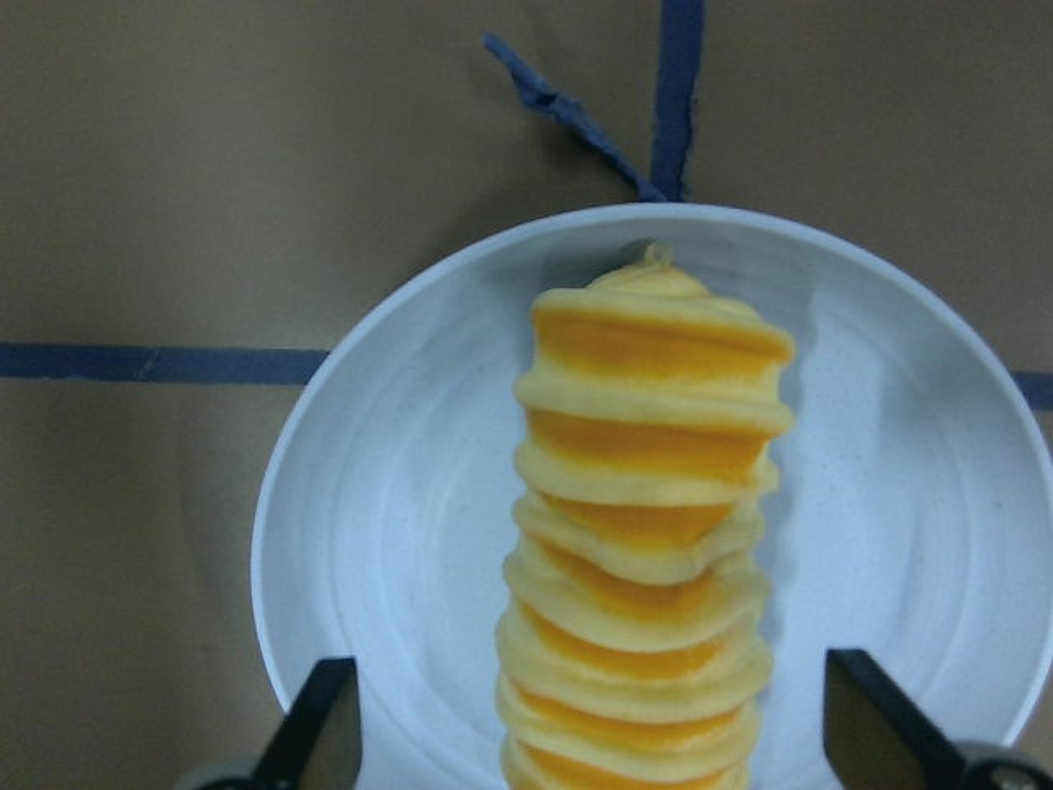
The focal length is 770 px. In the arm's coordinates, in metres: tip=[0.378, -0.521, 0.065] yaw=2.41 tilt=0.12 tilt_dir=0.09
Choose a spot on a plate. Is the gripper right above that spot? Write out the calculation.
Plate: at (905, 550)
Where the gripper would land: (587, 629)
Gap right in the image ≈ 0.091 m
Gap up in the image ≈ -0.002 m
Image right, in the arm's axes = (cos(yaw), sin(yaw)) = (cos(2.41), sin(2.41)) = (-0.744, 0.668)
Image up, in the arm's axes = (-sin(yaw), cos(yaw)) = (-0.668, -0.744)
Move = gap right · image right + gap up · image up = 0.091 · (-0.744, 0.668) + (-0.002) · (-0.668, -0.744) = (-0.066, 0.062) m
Target = tip + move = (0.378, -0.521) + (-0.066, 0.062) = (0.312, -0.459) m
Length of the move = √((-0.066)² + 0.062²) = 0.091 m
Lined up (within 0.02 m)? 0.091 ≥ 0.02, so no
